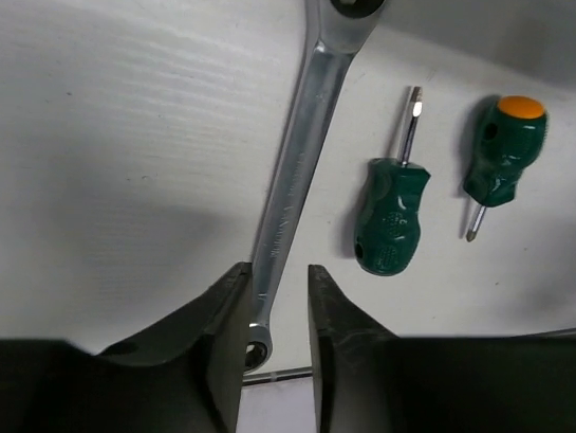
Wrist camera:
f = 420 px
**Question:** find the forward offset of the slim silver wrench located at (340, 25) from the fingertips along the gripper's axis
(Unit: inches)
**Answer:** 3.4 in

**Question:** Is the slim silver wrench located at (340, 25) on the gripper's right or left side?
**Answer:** Right

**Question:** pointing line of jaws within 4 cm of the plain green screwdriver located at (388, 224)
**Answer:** No

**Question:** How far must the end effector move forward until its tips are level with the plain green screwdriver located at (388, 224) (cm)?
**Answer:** 5.2 cm

